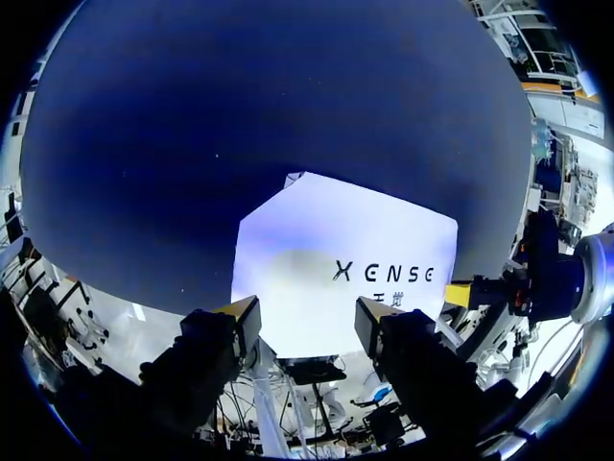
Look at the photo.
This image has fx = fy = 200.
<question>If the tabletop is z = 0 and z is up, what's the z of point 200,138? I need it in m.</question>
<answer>0.000 m</answer>
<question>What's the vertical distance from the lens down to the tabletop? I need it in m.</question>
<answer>0.177 m</answer>
